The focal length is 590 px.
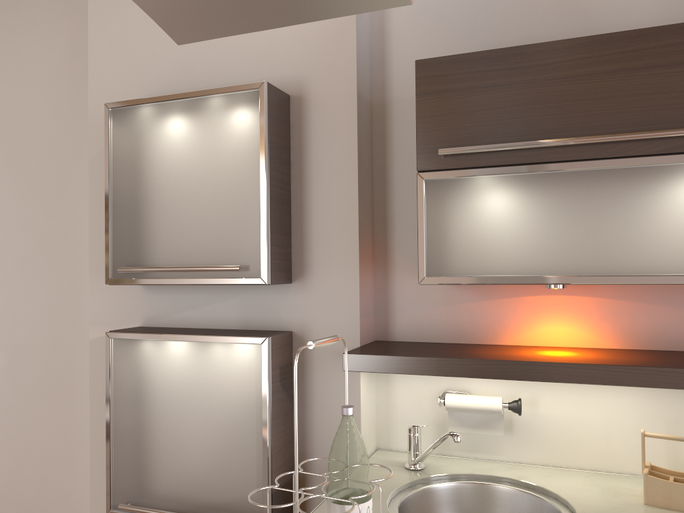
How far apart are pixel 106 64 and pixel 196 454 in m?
1.41

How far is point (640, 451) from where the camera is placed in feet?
5.41

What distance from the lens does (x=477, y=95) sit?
59.6 inches

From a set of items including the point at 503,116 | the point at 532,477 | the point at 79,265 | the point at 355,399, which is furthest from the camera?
the point at 79,265

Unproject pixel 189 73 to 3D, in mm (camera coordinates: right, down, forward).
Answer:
(-522, -628, 2028)

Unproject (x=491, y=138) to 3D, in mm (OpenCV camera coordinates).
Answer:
(378, -298, 1500)

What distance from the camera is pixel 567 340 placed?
1.72 m

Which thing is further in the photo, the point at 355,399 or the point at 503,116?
the point at 355,399

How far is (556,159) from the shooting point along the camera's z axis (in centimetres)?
144

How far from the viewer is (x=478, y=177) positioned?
1516mm

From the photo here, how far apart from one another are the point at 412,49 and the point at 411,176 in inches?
16.1

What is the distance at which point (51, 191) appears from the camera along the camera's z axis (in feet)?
8.01

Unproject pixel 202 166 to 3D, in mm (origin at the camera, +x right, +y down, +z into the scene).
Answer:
(-426, -275, 1813)

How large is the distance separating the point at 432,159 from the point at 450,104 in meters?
0.15

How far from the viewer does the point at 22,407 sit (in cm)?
248

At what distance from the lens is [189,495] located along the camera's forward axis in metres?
1.81

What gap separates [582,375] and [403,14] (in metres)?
1.23

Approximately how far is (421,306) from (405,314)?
0.20ft

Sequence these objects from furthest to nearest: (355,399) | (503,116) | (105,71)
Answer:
(105,71), (355,399), (503,116)

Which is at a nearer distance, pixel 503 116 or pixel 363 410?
pixel 503 116

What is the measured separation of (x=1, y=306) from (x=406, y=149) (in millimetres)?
1868

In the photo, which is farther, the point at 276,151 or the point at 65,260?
the point at 65,260

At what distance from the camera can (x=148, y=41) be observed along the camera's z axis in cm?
209
